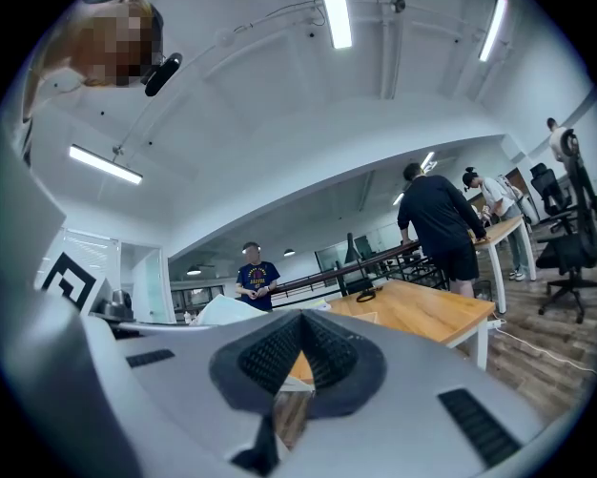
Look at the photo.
| sensor-to-pixel (273, 111) distance | 2.00 metres |
| closer to viewer pixel (231, 157) vs pixel (284, 301) | pixel (231, 157) |
| deeper object, pixel (274, 144) vs pixel (357, 157) | pixel (274, 144) |
| pixel (271, 141) depth estimate | 2.17 metres |
| Euclidean distance pixel (273, 111) to pixel (284, 301) | 7.34 metres |
| pixel (357, 277) camera depth | 6.31 metres |
| pixel (271, 141) to pixel (274, 144) dist | 0.10 metres |
